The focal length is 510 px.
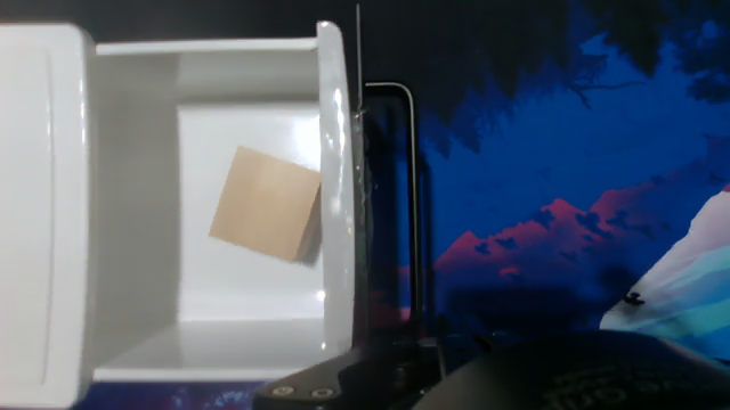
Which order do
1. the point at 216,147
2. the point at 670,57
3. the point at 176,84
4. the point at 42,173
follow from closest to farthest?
the point at 42,173 → the point at 176,84 → the point at 216,147 → the point at 670,57

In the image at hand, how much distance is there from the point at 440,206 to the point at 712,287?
0.222m

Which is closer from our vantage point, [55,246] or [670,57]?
[55,246]

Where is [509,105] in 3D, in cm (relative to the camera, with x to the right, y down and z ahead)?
(11.0, -8.2, 41.6)

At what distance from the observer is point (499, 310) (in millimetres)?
418

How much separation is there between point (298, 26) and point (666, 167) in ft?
1.038

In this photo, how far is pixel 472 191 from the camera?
41.8cm

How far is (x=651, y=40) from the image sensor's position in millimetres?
409

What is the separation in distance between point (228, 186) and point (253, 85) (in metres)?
0.068

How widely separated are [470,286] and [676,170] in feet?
0.611

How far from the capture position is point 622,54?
1.347 feet

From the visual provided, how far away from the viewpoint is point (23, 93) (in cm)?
23.0

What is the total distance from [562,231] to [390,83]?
0.747 feet

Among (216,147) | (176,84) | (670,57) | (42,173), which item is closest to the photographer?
(42,173)

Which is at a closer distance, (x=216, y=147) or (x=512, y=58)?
(x=216, y=147)

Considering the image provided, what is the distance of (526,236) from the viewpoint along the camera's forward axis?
41.6cm

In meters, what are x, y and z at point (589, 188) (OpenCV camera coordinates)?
(0.173, -0.015, 0.413)

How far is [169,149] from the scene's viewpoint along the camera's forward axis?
32.2 centimetres

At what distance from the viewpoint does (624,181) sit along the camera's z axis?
41.1 cm

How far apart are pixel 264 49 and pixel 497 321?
0.945 ft

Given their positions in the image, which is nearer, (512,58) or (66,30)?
(66,30)

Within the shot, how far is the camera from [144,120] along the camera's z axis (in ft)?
1.053

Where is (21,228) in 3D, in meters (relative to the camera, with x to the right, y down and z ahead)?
(-0.156, 0.009, 0.230)
